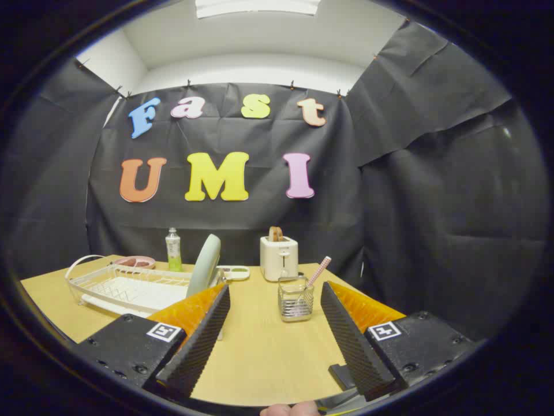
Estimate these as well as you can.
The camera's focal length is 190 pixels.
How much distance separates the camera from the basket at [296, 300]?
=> Around 34.0 cm
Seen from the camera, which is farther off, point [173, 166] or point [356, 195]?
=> Point [356, 195]
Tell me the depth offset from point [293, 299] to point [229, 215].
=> Around 61.6 cm
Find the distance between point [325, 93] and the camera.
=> Around 115.9 cm
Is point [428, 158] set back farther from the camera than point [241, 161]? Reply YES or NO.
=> NO
